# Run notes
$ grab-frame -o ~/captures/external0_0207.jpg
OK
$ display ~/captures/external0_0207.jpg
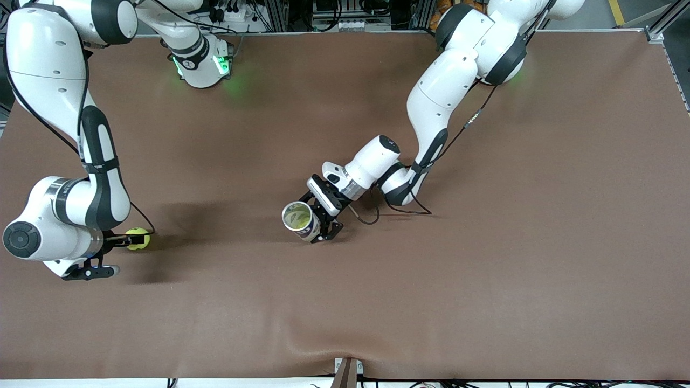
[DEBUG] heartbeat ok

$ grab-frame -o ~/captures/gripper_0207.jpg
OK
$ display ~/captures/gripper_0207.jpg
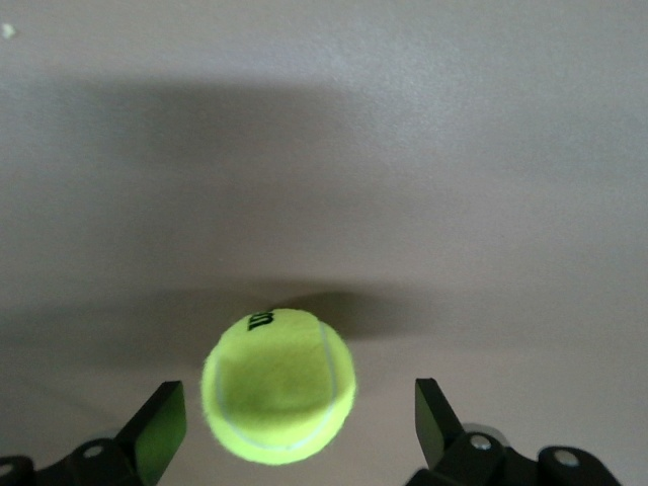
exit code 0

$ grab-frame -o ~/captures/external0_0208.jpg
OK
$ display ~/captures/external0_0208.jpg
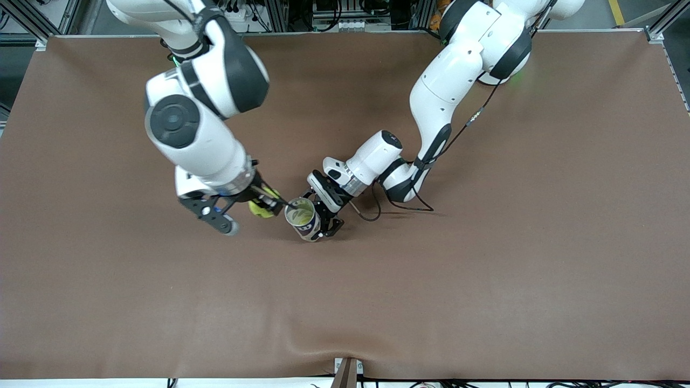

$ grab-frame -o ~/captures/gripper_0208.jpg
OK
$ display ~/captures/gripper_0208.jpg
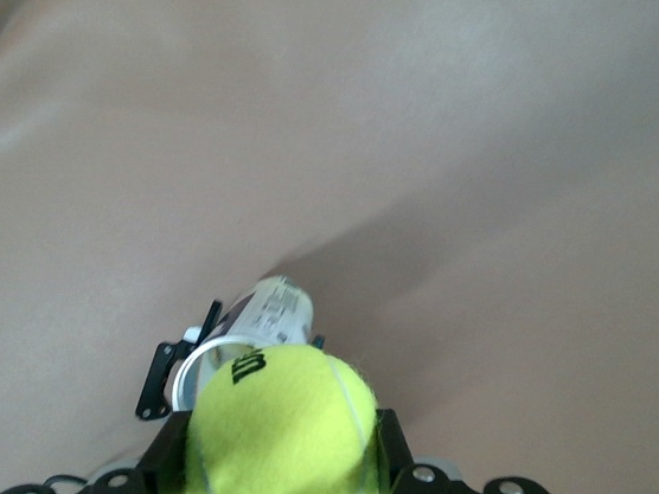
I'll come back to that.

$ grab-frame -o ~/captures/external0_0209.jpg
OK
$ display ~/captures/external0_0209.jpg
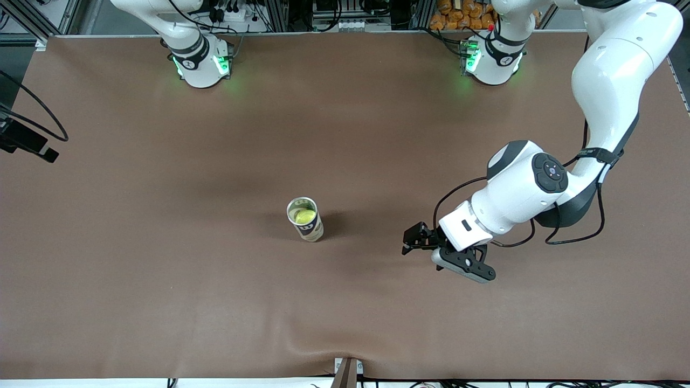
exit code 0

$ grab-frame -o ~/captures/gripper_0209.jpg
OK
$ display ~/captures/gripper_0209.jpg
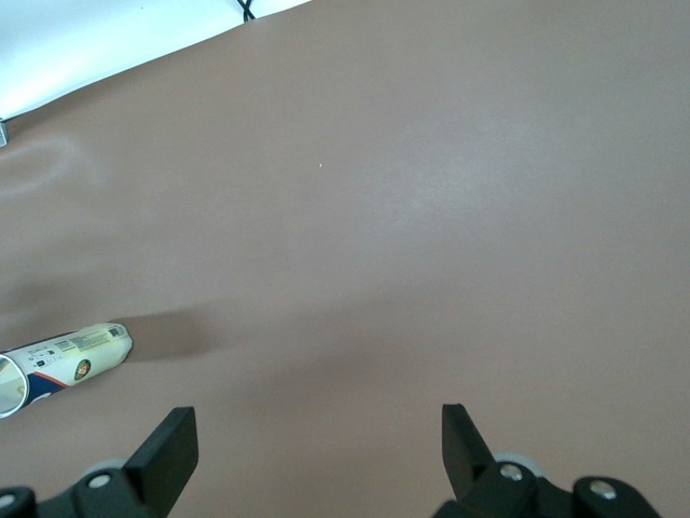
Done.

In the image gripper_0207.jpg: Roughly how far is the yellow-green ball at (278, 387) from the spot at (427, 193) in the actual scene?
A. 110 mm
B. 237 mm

A

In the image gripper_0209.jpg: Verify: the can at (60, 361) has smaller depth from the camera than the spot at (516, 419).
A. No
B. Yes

B

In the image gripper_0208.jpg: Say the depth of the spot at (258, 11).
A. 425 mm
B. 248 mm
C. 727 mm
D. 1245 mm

A

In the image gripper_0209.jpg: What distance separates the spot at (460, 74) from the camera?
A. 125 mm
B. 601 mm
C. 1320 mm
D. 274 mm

B

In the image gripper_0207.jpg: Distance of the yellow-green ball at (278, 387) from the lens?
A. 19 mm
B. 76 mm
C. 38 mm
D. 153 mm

D

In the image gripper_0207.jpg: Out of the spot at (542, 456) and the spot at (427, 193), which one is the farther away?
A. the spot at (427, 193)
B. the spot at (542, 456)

A

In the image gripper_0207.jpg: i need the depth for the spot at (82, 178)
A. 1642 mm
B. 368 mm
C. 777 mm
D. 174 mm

D

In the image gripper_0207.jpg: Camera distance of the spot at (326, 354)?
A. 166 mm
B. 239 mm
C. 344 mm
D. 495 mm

A

